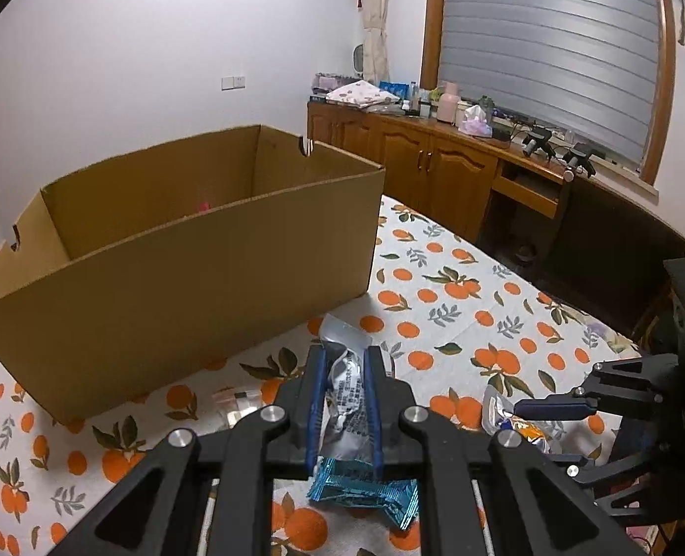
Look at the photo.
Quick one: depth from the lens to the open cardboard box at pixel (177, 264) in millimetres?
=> approx. 148 millimeters
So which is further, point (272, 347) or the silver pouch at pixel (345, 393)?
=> point (272, 347)
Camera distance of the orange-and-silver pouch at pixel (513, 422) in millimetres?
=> approx. 160 millimeters
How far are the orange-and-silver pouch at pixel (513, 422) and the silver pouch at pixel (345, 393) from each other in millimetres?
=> approx. 132 millimeters
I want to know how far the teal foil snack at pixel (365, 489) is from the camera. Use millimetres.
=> approx. 134 millimeters
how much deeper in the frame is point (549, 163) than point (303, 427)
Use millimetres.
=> approx. 983 millimeters
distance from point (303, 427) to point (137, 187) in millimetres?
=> approx. 349 millimeters
